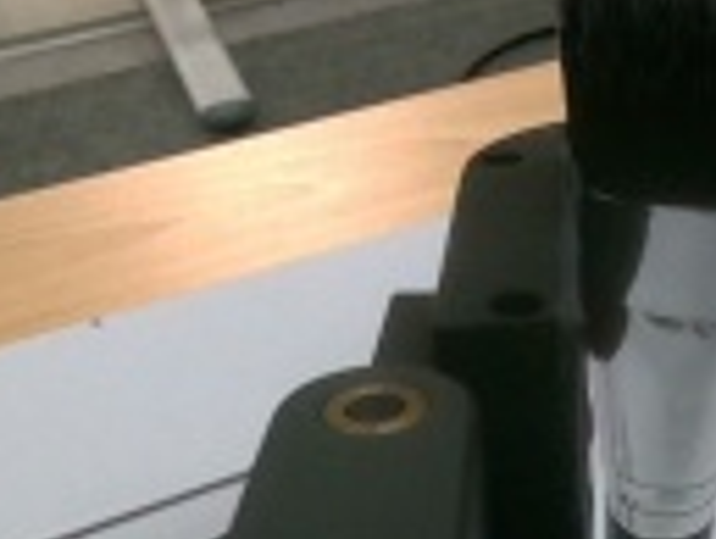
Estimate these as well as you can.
[request] Give the depth of the spot at pixel <74, 375> relative to the camera. Tell me briefly.
[reply] The spot at pixel <74, 375> sits about 14.8 in away.
[request] I'd like to know which is nearer the camera: the spot at pixel <235, 302> or the spot at pixel <474, 313>. Tell me briefly.
[reply] Looks like the spot at pixel <474, 313>.
[request] Which has the larger distance to the camera, the spot at pixel <524, 347> or the spot at pixel <252, 91>? Tell me briefly.
[reply] I'd go with the spot at pixel <252, 91>.
[request] what depth is the spot at pixel <457, 308> at
Tell me briefly.
[reply] Its depth is about 3.4 in.
[request] Estimate the true distance between the spot at pixel <235, 302> and the spot at pixel <474, 313>. Tell me briefly.
[reply] About 12.4 in.
[request] What's the distance from my viewpoint to the spot at pixel <108, 19>? Tell me briefly.
[reply] Depth: 73.4 in.
